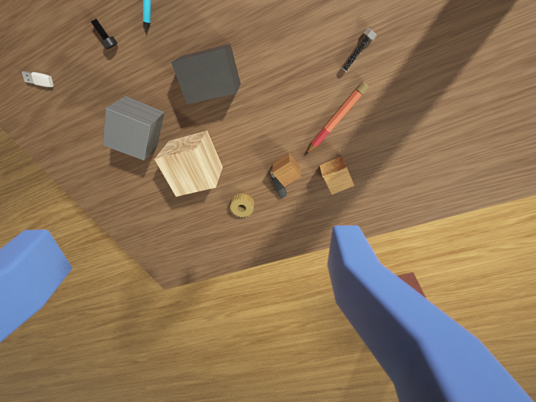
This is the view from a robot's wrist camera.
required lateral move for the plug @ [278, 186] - right
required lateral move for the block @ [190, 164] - left
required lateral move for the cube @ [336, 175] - right
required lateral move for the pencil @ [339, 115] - right
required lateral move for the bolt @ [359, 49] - right
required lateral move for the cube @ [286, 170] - right
